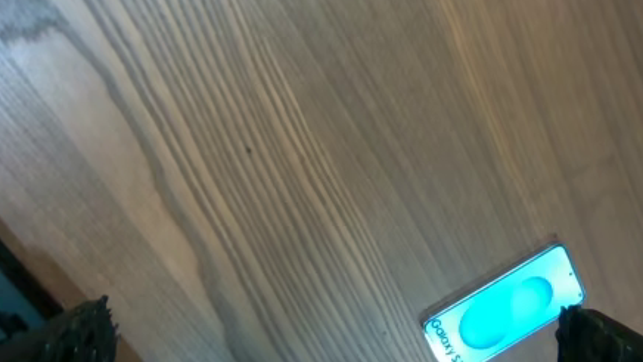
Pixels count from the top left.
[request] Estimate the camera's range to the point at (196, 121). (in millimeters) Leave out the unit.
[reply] 348
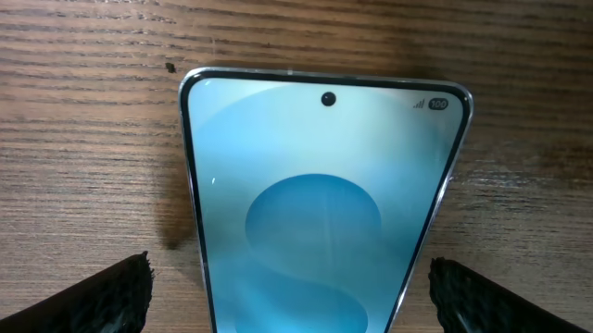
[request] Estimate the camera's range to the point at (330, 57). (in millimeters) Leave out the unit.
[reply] 74
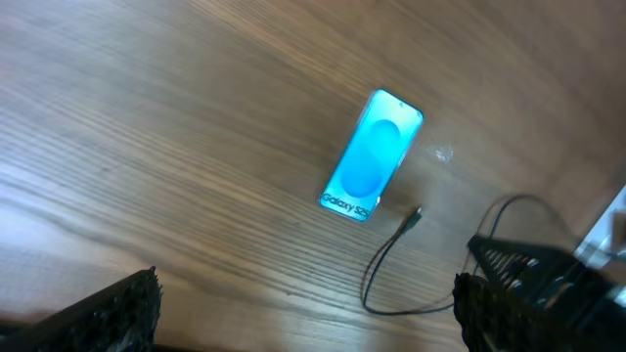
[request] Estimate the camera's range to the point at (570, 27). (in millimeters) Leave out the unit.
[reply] 387
